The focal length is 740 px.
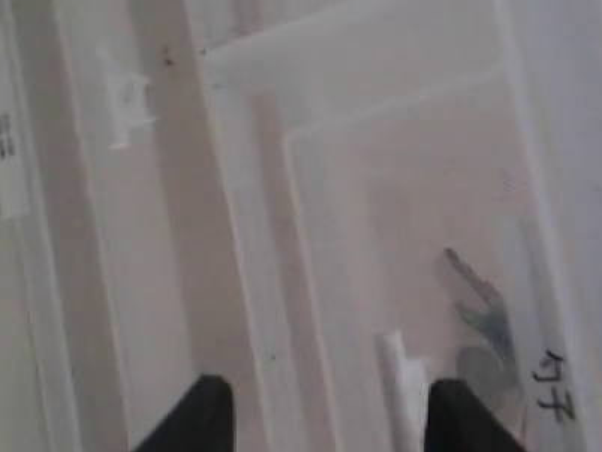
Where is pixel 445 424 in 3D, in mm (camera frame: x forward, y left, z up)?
(103, -20, -28)

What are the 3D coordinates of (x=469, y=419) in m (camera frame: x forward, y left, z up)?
(0.100, -0.023, -0.027)

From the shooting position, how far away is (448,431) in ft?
0.332

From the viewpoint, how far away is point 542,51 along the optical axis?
0.561 ft

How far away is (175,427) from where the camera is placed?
97 mm

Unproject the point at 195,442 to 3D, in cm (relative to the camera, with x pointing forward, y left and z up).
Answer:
(9.3, 1.3, -2.7)

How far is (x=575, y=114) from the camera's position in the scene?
16.8cm

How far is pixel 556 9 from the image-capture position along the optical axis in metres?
0.169

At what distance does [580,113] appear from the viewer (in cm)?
16.8

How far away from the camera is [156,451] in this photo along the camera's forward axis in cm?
9.1

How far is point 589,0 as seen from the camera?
0.166 m

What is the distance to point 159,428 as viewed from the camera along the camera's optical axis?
9.7cm
